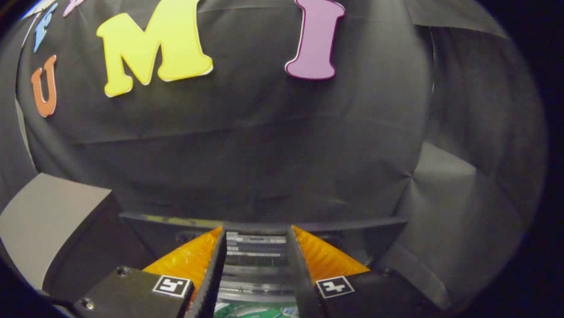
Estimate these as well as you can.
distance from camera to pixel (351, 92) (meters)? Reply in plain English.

Maybe 0.469 metres.

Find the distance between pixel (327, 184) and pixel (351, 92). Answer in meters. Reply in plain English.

My estimate is 0.339 metres.

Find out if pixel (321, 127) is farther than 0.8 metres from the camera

No

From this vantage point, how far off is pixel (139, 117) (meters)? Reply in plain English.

Roughly 0.449 metres.

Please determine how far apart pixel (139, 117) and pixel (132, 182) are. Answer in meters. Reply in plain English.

Close to 0.311 metres.

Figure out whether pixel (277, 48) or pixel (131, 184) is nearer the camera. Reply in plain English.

I'd say pixel (277, 48).

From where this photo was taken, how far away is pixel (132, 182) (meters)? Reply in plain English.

The depth is 0.570 metres.

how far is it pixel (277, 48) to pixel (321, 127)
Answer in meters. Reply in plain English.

Best guess: 0.268 metres.

